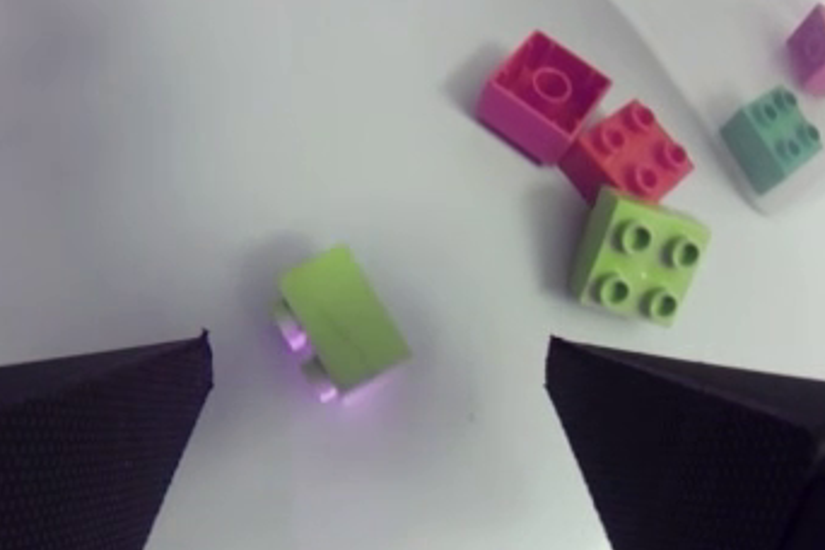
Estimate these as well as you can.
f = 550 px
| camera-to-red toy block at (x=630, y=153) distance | 0.160 meters |
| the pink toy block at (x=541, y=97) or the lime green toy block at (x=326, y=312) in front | The lime green toy block |
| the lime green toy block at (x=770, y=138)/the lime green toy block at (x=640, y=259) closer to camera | The lime green toy block at (x=640, y=259) |
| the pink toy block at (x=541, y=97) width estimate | 0.031 meters |
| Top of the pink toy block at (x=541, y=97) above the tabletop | 0.023 meters |
